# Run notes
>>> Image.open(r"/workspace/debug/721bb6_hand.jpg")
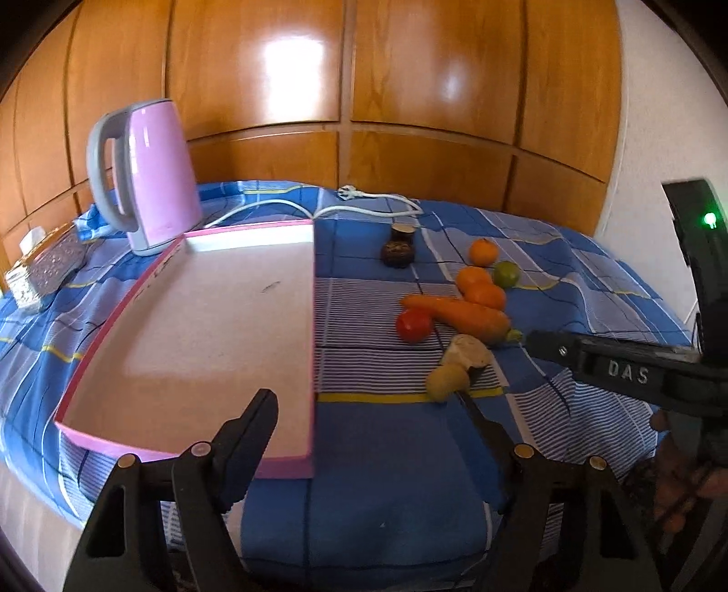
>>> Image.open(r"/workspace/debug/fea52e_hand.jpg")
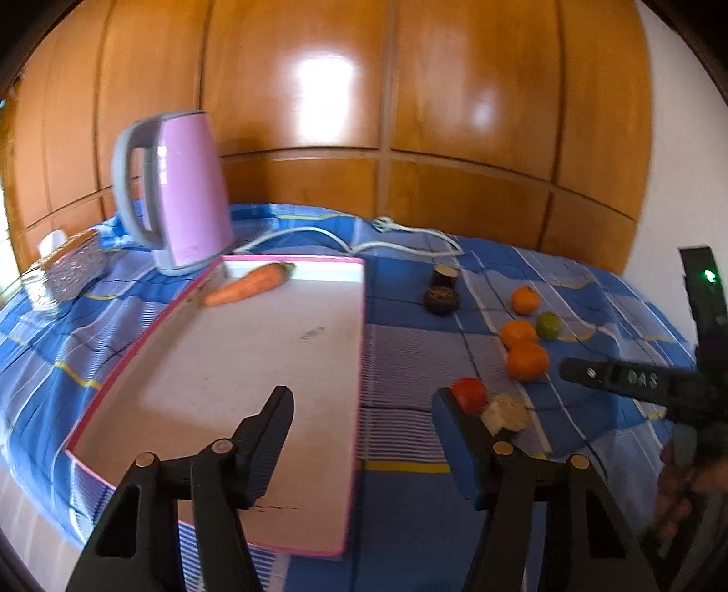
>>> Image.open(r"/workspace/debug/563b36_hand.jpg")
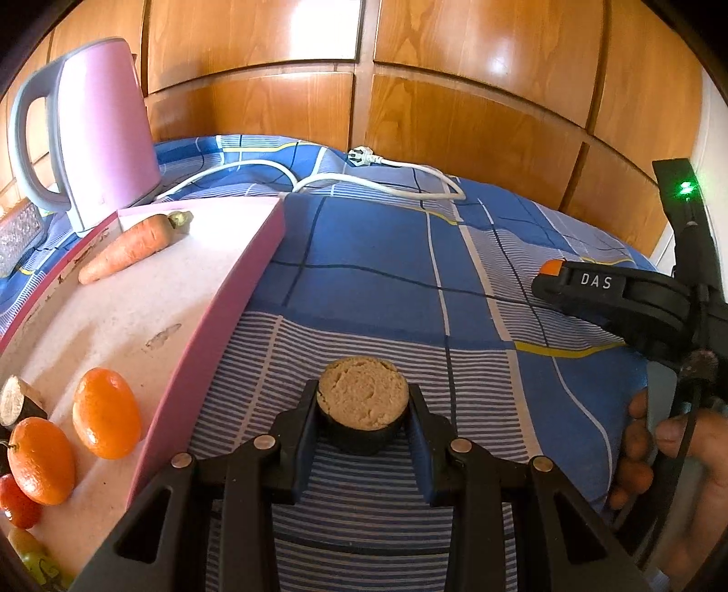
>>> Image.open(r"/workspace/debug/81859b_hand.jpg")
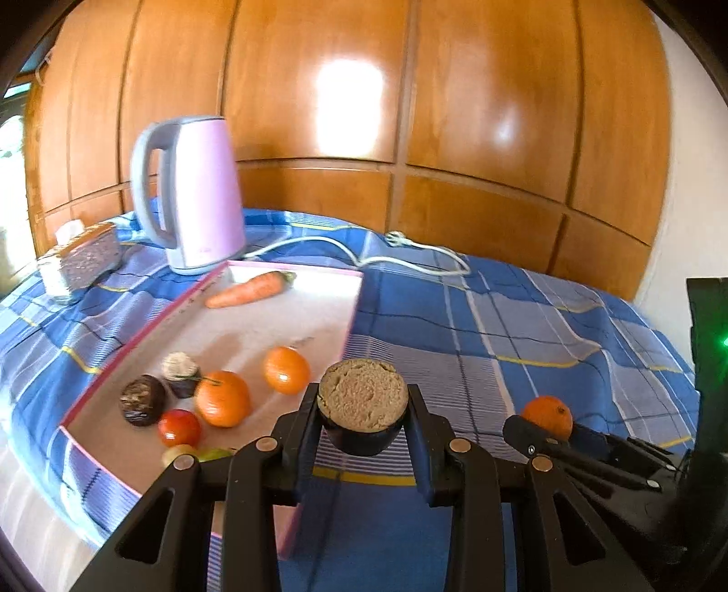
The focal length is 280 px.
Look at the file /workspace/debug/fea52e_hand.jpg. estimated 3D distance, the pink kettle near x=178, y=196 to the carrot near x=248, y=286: 18.0 cm
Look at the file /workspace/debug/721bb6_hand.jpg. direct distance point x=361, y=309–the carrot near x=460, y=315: 8.8 cm
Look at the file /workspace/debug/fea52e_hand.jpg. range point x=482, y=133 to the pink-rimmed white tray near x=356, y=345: 49.6 cm
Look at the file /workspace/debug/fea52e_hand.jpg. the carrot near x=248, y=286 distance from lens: 29.2 cm
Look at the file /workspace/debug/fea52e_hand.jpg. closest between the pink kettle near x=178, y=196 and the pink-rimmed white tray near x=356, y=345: the pink-rimmed white tray
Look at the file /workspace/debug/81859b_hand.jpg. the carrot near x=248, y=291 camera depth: 30.3 cm
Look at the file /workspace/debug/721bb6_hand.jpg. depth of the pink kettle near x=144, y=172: 26.7 cm
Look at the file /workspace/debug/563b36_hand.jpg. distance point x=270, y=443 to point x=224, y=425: 4.4 cm
